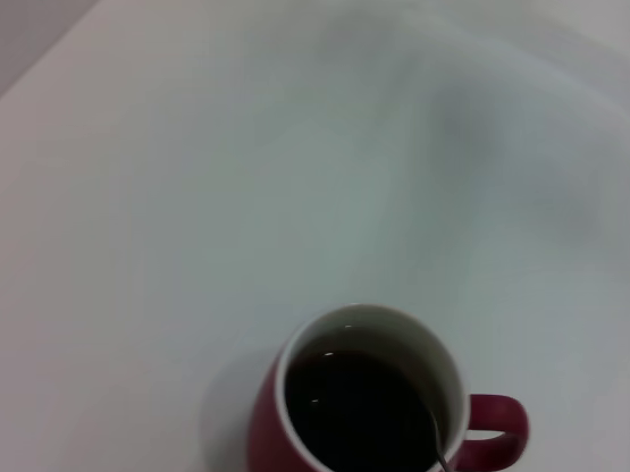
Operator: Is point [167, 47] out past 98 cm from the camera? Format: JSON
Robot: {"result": false}
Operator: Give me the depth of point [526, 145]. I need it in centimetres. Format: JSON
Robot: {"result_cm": 49.7}
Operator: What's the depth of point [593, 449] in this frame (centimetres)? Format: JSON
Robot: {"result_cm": 36.5}
